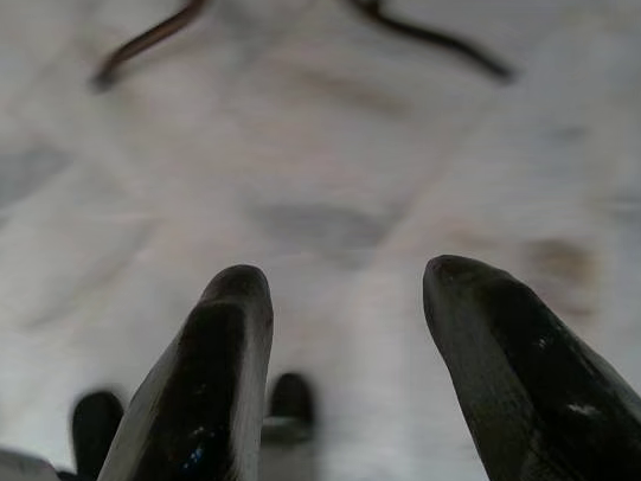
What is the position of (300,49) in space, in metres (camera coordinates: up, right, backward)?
(0.307, -0.032, -0.761)

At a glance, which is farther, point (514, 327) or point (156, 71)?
point (156, 71)

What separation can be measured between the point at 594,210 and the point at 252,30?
603mm

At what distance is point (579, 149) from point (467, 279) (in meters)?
0.778

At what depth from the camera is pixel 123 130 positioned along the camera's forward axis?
0.757m

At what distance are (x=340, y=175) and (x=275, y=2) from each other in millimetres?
310

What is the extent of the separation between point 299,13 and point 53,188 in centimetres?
48.6

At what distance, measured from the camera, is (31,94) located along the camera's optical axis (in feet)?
2.534

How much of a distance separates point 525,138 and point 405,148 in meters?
0.186

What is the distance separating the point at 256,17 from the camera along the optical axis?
0.768 metres

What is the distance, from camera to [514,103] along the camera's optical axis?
2.462 feet

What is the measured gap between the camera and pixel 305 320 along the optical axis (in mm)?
660

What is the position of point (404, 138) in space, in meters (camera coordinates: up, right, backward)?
(0.158, 0.130, -0.742)

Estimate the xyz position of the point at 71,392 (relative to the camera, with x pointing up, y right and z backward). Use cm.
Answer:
(-21.2, -34.7, -66.1)

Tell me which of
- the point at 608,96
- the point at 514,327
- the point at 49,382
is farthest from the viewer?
the point at 608,96

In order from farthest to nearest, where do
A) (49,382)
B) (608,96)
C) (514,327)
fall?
1. (608,96)
2. (49,382)
3. (514,327)

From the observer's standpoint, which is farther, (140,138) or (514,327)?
(140,138)

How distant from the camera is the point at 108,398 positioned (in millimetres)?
648

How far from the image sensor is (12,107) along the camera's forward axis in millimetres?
772

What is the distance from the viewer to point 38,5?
31.09 inches

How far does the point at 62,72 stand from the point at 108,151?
163mm

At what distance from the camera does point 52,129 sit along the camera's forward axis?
763mm
